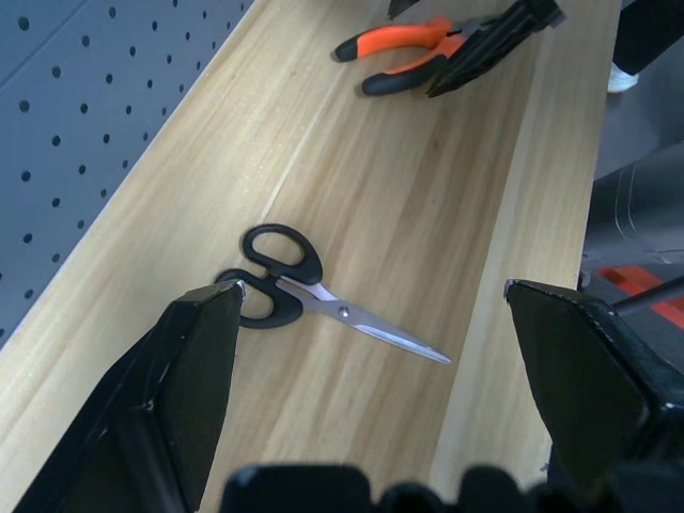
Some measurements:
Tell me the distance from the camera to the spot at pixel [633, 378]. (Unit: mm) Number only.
63
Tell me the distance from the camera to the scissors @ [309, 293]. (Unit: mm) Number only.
252
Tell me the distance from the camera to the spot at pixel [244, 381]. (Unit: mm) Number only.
236
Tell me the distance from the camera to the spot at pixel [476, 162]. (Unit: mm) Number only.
291
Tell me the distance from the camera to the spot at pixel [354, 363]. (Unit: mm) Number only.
240
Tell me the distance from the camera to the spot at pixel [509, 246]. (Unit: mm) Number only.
265
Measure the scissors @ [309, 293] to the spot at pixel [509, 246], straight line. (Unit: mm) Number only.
128
